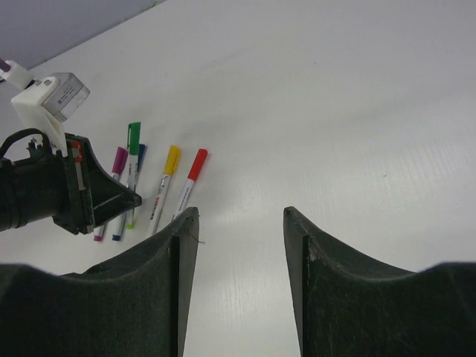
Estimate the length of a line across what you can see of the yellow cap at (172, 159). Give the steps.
Physical span: about 3.8 cm
Edges: (169, 174), (176, 146)
Span in the image = sqrt((176 - 169)^2 + (174 - 146)^2) = 29 px
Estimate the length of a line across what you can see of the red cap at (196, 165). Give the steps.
Physical span: about 4.2 cm
Edges: (191, 179), (204, 148)
Span in the image = sqrt((204 - 191)^2 + (179 - 148)^2) = 34 px
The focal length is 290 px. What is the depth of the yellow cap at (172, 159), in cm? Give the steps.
Depth = focal length * physical span / span in the image = 290 * 3.8 / 29 = 38.0 cm
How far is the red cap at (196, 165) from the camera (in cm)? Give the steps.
Depth = focal length * physical span / span in the image = 290 * 4.2 / 34 = 35.8 cm
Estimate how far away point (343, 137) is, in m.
0.31
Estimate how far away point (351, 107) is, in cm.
31.6
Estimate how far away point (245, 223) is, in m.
0.33
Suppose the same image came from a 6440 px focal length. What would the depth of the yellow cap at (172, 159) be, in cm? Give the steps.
Depth = focal length * physical span / span in the image = 6440 * 3.8 / 29 = 843.9 cm
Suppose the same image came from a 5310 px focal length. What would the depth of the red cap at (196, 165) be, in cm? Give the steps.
Depth = focal length * physical span / span in the image = 5310 * 4.2 / 34 = 655.9 cm
